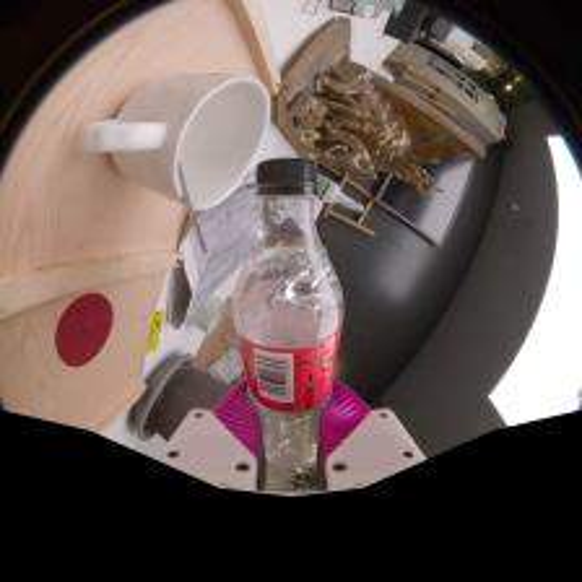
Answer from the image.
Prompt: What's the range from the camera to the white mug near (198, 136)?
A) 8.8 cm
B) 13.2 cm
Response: B) 13.2 cm

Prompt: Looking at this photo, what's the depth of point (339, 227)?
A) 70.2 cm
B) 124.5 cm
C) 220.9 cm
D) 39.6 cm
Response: C) 220.9 cm

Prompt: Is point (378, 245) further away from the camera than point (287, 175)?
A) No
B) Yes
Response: B) Yes

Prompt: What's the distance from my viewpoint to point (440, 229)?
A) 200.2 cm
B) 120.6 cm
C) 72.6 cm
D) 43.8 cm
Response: A) 200.2 cm

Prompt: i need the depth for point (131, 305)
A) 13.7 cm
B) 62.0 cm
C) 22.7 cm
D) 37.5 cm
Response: C) 22.7 cm

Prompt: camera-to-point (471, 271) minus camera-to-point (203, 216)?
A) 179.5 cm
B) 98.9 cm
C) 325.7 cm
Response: A) 179.5 cm

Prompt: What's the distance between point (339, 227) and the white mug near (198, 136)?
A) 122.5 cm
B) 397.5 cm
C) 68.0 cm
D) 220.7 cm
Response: D) 220.7 cm

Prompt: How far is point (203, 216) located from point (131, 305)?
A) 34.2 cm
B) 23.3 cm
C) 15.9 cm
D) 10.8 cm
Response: C) 15.9 cm

